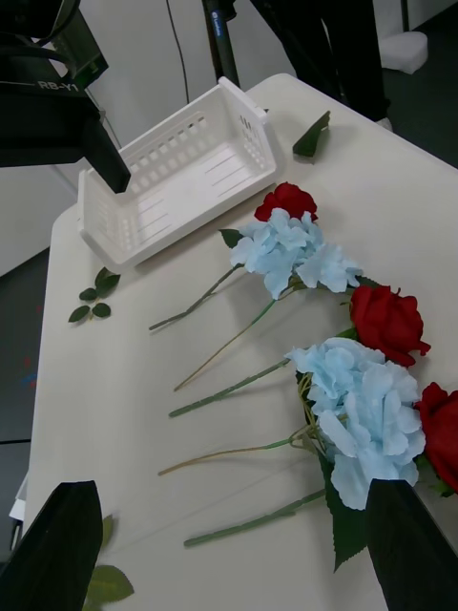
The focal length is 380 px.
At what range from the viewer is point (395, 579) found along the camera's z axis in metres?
0.08

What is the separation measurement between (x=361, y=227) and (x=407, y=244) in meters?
0.07

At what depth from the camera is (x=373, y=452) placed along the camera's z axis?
284 millimetres

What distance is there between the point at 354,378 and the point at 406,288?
181mm

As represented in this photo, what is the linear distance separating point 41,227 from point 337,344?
8.563 feet

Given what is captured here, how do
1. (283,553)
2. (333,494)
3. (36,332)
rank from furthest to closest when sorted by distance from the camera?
(36,332)
(283,553)
(333,494)

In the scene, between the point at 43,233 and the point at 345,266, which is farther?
the point at 43,233

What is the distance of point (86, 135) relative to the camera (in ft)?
0.98

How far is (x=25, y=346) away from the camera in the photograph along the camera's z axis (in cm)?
220.0

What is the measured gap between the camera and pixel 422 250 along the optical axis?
45.5cm

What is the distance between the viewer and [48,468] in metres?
0.52

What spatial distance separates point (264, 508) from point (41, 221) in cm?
256.8

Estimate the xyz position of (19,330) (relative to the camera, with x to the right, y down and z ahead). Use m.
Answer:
(-1.273, 0.149, 2.318)

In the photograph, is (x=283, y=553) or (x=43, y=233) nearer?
(x=283, y=553)

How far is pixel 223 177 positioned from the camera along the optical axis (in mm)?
746

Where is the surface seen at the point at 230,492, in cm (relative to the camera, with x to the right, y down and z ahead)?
(0.6, 19.3, 38.8)

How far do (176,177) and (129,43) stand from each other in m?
1.56

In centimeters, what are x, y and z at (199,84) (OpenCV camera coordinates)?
(-13.9, -127.5, 213.3)

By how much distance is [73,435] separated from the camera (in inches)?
20.89

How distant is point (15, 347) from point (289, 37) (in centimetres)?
211.0

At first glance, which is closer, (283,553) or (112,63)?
(283,553)

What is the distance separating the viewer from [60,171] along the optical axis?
2.25 metres

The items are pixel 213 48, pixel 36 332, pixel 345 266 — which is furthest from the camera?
pixel 36 332
